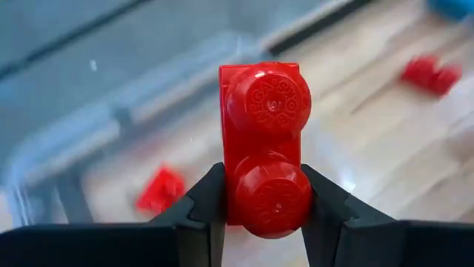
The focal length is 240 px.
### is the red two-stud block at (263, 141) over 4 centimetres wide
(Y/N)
N

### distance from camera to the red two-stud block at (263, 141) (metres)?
Approx. 0.090 metres

